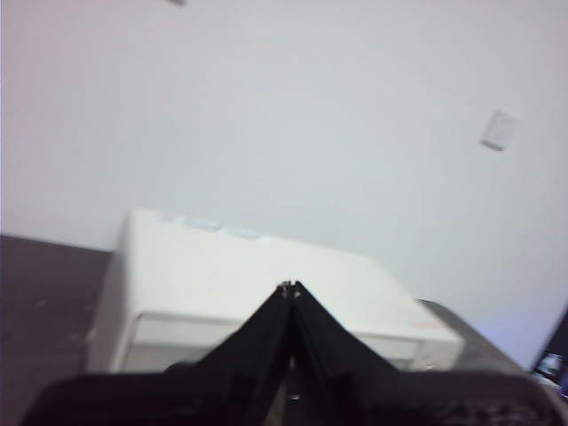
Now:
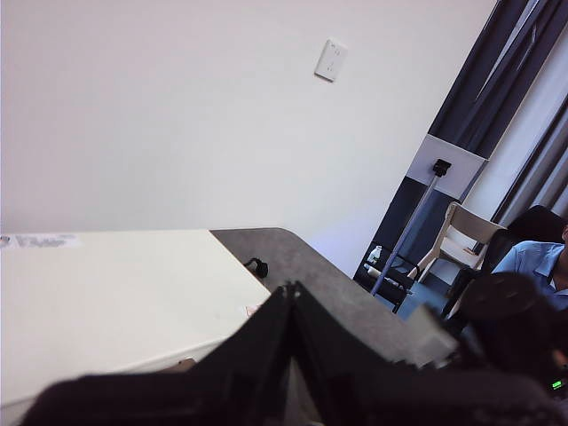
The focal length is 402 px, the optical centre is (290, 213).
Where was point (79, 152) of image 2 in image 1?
[265, 196]
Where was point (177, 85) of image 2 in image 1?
[350, 146]
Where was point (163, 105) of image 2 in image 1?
[336, 162]
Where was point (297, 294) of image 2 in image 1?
on the gripper
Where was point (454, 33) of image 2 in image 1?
out of view
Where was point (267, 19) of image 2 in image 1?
[436, 90]
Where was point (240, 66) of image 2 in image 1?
[407, 131]
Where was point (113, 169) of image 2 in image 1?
[288, 214]
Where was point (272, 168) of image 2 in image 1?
[430, 234]
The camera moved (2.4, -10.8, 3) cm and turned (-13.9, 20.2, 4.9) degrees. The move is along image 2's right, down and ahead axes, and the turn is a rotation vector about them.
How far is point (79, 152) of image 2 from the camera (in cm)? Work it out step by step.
In image 1: (265, 196)
Lens distortion: small
With the camera's turn undone = (265, 196) rotated by (13.9, -20.2, -4.9) degrees = (102, 97)
Disparity in y = 97 - 152 = -55 px
Pixels from centre = 97 - 213 = -116 px
Depth = (focal length · move down - pixels from centre · move ahead) / disparity = (402 · (-10.8) - (-116) · 3) / (-55) = (-4341.6 - (-348)) / (-55) = -3993.6 / (-55) = 72.6 cm
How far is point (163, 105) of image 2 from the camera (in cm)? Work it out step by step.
In image 1: (336, 162)
Lens distortion: small
With the camera's turn undone = (336, 162) rotated by (13.9, -20.2, -4.9) degrees = (180, 56)
Disparity in y = 56 - 105 = -49 px
Pixels from centre = 56 - 213 = -157 px
Depth = (focal length · move down - pixels from centre · move ahead) / disparity = (402 · (-10.8) - (-157) · 3) / (-49) = (-4341.6 - (-471)) / (-49) = -3870.6 / (-49) = 79.0 cm
